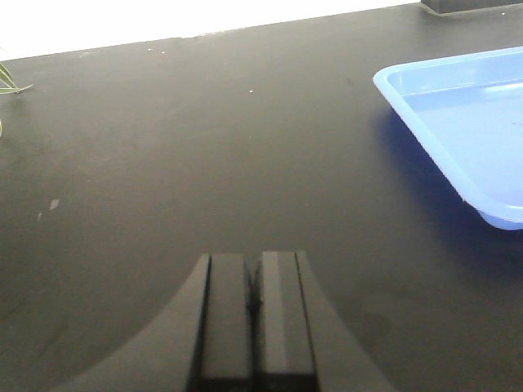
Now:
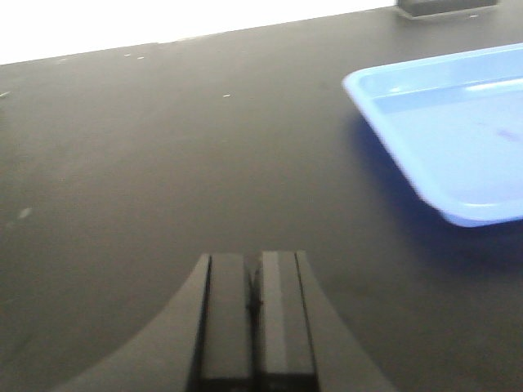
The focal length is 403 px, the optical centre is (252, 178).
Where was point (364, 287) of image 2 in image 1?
[400, 289]
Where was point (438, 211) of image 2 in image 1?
[476, 212]
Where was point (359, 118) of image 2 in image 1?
[391, 116]
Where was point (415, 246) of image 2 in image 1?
[453, 247]
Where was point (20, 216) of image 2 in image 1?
[50, 207]
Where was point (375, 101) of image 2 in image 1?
[406, 99]
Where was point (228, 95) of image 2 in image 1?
[252, 91]
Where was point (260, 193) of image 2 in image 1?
[289, 190]
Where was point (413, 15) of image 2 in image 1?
[440, 12]
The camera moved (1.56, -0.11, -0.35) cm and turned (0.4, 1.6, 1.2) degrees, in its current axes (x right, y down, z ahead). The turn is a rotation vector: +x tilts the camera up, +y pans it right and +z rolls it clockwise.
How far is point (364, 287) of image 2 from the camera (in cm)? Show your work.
Same point in image 1: (400, 289)
Lens distortion: small
Corrected for the turn = (400, 289) rotated by (-0.4, -1.6, -1.2) degrees = (390, 288)
Disparity in x = 390 - 364 = 26 px
Pixels from centre = 390 - 252 = 138 px
Depth = (focal length * move right - pixels from centre * move ahead) / disparity = (403 * 1.56 - 138 * (-0.35)) / 26 = (628.68 - (-48.3)) / 26 = 676.98 / 26 = 26.0 cm
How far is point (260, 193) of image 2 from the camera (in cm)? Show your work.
Same point in image 1: (289, 190)
Lens distortion: small
Corrected for the turn = (289, 190) rotated by (-0.4, -1.6, -1.2) degrees = (278, 192)
Disparity in x = 278 - 260 = 18 px
Pixels from centre = 278 - 252 = 26 px
Depth = (focal length * move right - pixels from centre * move ahead) / disparity = (403 * 1.56 - 26 * (-0.35)) / 18 = (628.68 - (-9.1)) / 18 = 637.78 / 18 = 35.4 cm
